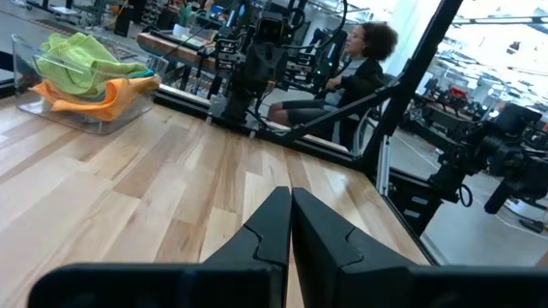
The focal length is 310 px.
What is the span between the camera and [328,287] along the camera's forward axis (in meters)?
0.065

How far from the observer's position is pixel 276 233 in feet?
0.233

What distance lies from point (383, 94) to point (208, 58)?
1199mm

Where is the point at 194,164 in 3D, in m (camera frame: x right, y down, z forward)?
(-0.132, 0.018, 0.519)

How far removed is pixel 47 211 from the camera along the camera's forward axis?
31.0 cm

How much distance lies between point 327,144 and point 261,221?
0.791 meters

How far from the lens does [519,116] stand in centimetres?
71.1

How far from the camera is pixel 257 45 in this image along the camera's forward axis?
0.650 m

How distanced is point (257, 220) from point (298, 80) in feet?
1.794

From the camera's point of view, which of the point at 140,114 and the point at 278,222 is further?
the point at 140,114

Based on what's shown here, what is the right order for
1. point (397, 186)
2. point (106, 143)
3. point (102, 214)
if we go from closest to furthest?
point (102, 214), point (106, 143), point (397, 186)

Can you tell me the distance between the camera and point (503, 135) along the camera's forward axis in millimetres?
741

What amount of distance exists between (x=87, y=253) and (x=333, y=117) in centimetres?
58.7

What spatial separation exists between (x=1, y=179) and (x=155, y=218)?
0.165m

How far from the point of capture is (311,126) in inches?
29.87

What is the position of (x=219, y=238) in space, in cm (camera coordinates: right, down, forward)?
(-6.5, 10.2, 37.5)

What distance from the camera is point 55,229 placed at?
29.5 cm

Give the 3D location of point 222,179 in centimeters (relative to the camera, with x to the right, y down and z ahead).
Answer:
(-8.4, 4.1, 50.9)

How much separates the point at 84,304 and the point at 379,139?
79.3 centimetres

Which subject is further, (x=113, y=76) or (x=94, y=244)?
(x=113, y=76)

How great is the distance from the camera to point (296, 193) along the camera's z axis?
0.097 metres

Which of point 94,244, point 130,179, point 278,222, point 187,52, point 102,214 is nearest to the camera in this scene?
point 278,222
